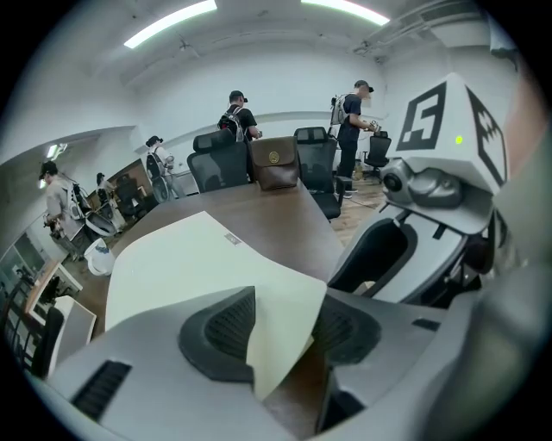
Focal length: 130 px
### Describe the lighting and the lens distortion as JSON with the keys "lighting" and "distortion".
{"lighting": "bright overhead strip lights", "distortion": "strong fisheye"}

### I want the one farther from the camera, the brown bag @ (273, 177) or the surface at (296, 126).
surface at (296, 126)

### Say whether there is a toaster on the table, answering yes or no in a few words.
No, there's no toaster.

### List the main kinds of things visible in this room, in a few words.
People, office chairs, a table, paper, a bag, ceiling lights

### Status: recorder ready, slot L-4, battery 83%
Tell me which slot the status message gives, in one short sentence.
The status message gives slot L-4.

